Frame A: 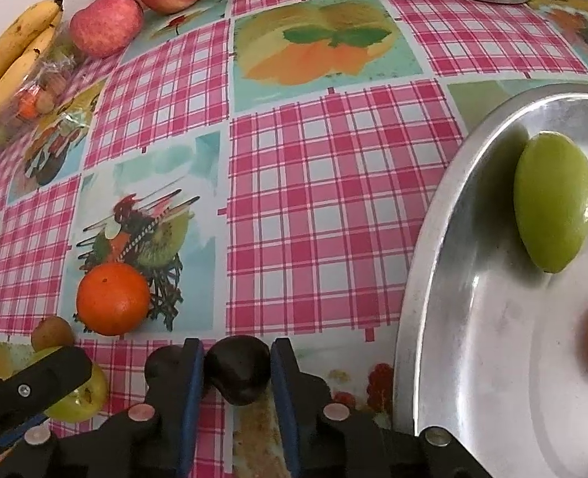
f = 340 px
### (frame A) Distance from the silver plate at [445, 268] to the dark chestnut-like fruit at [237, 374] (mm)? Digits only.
81

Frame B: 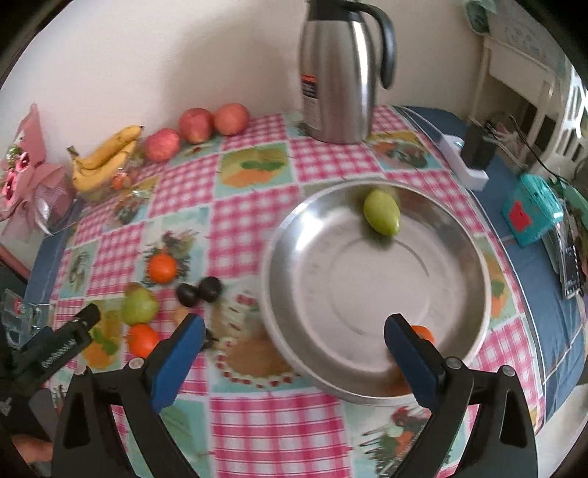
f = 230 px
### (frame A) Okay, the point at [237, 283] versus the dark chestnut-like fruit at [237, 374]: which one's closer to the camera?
dark chestnut-like fruit at [237, 374]

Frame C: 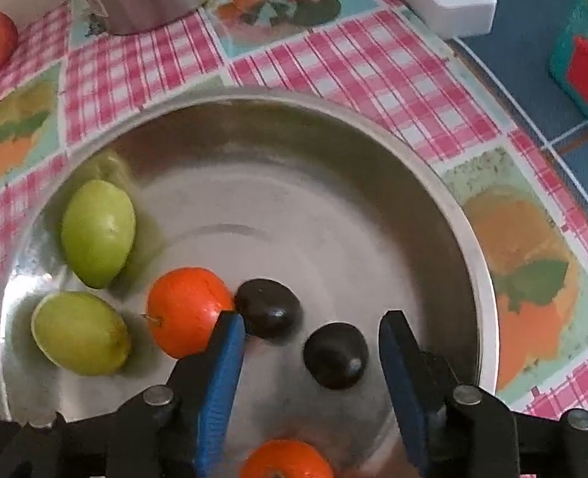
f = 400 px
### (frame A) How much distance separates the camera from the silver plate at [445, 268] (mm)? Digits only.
105

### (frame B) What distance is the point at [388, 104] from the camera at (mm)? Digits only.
411

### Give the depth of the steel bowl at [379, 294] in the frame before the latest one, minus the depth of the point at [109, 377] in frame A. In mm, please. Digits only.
63

